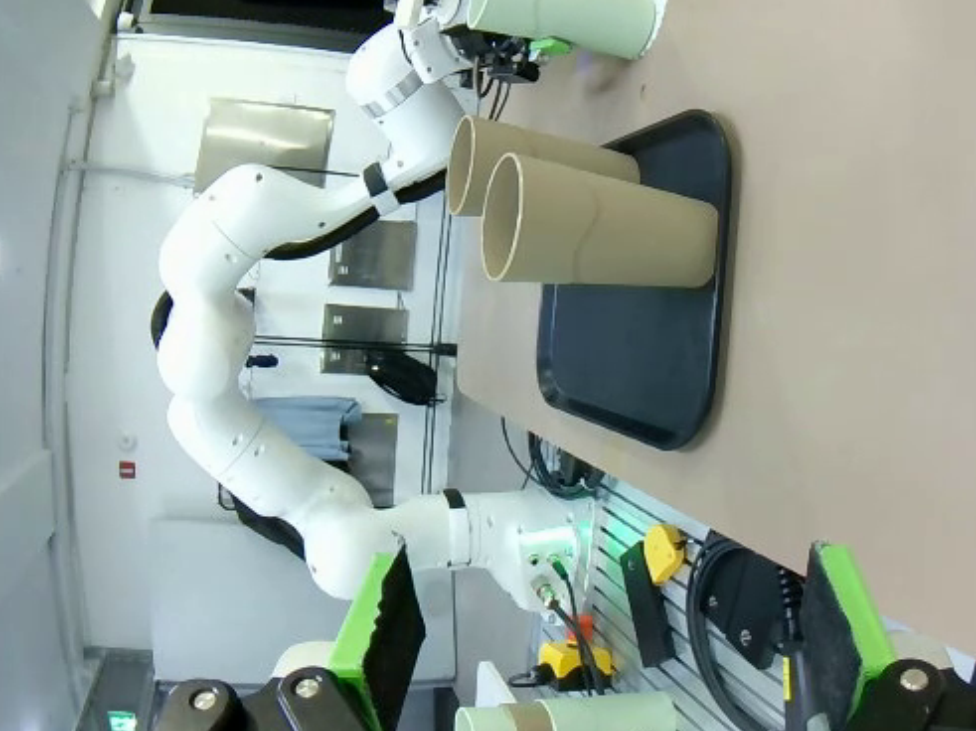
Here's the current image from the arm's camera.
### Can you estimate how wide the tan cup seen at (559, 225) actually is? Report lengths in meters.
Around 0.072 m across.

